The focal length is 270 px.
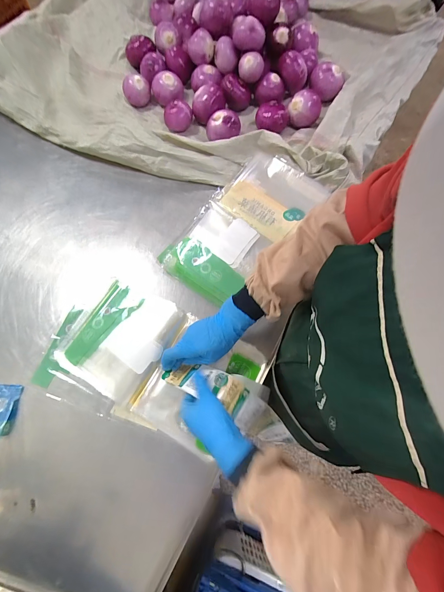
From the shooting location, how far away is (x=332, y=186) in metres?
0.615

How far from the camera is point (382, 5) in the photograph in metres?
0.773

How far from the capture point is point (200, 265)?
58.3cm

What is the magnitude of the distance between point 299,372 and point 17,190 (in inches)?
30.62

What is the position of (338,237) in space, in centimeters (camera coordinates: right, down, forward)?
(15.4, -7.8, 35.5)

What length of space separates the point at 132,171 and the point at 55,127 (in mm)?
224

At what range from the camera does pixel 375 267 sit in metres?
0.278

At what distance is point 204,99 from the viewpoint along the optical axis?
26.73 inches

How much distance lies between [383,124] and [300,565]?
33.08 inches

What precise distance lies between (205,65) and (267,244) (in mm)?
516

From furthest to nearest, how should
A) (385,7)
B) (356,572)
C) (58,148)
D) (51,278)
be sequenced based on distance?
(385,7) → (58,148) → (51,278) → (356,572)

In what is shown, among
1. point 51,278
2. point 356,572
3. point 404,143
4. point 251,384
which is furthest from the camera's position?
point 404,143

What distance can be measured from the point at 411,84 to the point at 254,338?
0.765 metres

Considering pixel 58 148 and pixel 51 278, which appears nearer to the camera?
pixel 51 278

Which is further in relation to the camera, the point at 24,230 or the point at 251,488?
the point at 24,230

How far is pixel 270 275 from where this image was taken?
41.0 cm

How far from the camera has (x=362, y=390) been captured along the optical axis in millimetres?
265

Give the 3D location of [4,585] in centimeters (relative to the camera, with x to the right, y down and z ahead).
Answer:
(-34.2, 45.6, 42.2)

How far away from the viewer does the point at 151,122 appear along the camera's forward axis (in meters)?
0.729

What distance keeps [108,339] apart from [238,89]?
2.288 feet

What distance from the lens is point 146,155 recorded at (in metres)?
0.648

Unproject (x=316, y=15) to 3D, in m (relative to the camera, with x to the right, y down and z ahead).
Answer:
(0.293, -0.870, 0.832)
